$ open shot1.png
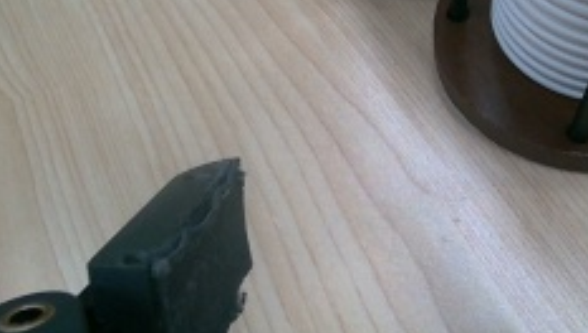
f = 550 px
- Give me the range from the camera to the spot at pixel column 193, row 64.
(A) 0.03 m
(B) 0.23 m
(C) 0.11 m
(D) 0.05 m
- B
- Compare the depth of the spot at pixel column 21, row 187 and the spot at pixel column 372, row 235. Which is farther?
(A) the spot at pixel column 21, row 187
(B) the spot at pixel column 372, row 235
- A
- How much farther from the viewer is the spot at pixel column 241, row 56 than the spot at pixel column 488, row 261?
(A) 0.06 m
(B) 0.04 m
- A
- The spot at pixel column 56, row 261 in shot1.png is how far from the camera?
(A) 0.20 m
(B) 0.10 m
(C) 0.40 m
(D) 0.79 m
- A
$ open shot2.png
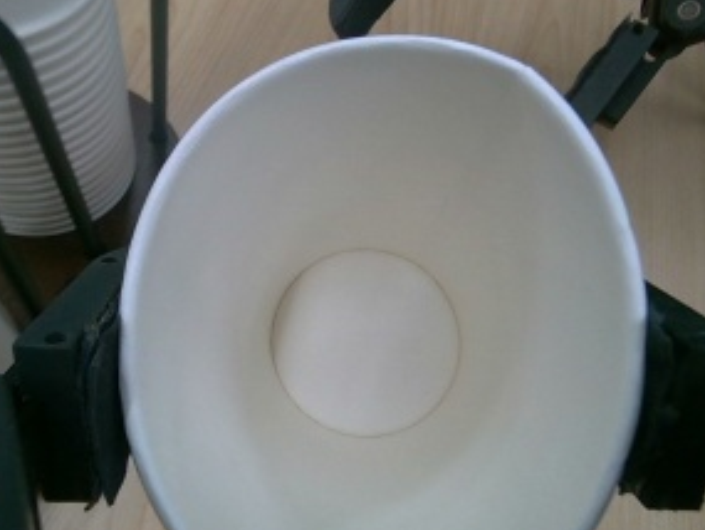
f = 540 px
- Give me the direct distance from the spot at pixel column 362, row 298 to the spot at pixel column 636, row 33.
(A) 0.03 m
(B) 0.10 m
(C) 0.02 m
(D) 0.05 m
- B
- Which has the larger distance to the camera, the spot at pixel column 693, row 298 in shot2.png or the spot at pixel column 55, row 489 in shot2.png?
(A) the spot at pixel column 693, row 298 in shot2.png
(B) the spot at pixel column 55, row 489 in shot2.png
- A
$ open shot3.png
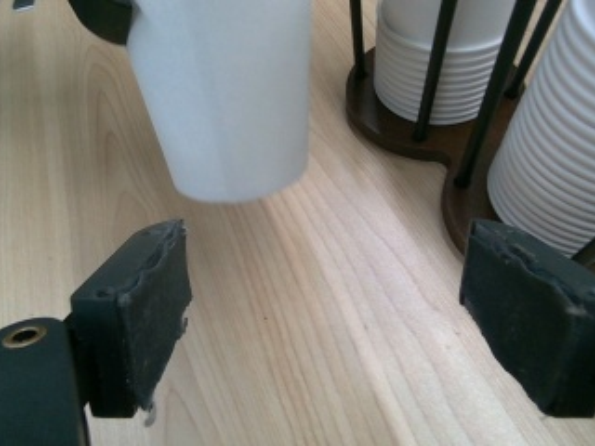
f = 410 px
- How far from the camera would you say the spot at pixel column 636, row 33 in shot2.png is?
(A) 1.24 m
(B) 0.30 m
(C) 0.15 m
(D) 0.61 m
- C
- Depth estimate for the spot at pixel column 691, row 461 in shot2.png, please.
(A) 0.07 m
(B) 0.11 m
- A
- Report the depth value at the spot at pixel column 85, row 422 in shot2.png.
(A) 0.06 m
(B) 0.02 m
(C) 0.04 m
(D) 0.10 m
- A
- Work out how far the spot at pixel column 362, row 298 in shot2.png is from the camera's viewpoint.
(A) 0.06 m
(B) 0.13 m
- B
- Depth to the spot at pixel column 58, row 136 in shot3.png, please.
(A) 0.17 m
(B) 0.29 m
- B
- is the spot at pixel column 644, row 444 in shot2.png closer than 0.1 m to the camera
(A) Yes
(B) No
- A
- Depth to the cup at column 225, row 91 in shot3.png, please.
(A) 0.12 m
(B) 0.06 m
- A
